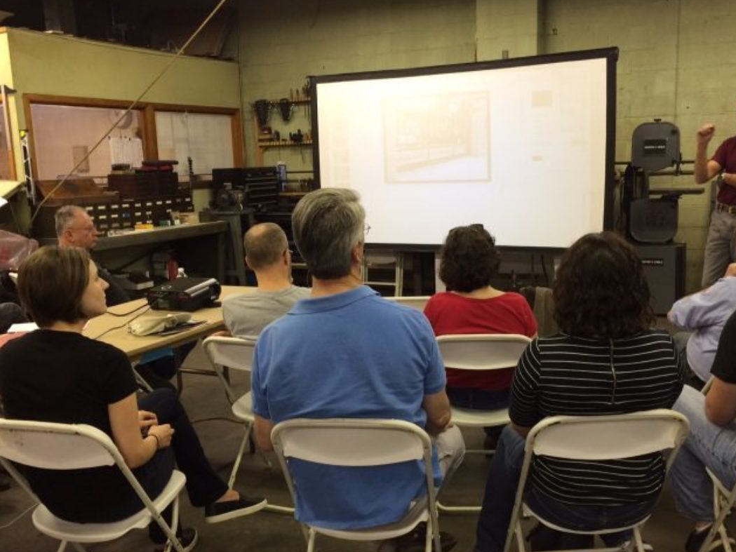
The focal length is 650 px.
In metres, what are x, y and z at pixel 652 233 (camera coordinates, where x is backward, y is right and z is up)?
(-5.39, 2.38, 0.35)

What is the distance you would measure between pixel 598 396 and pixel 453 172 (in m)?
3.92

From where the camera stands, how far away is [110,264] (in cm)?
620

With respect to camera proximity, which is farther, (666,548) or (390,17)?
(390,17)

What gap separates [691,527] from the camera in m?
2.34

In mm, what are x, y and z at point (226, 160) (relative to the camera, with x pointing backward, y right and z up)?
(-7775, -1655, 1351)

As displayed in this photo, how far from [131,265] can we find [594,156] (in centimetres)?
438

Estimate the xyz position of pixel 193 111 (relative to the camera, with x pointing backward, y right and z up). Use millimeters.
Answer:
(-7255, -1898, 1799)

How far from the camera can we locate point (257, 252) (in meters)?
2.51

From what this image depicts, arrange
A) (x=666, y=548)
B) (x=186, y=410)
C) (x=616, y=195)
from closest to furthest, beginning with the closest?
1. (x=666, y=548)
2. (x=186, y=410)
3. (x=616, y=195)

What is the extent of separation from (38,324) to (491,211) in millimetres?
3975

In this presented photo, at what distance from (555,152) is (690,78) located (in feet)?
6.06

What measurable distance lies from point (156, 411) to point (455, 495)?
126cm

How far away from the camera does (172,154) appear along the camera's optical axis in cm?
706

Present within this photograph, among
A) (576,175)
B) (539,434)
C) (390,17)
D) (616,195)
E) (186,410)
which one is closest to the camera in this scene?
(539,434)

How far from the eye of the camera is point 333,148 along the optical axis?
5.78 metres

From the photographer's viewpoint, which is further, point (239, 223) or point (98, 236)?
point (239, 223)

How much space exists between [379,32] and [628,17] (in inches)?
98.8

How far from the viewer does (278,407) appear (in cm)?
166

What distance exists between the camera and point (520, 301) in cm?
244

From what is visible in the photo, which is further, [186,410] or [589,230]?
[589,230]

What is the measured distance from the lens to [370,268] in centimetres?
614

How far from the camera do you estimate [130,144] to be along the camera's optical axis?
660 cm
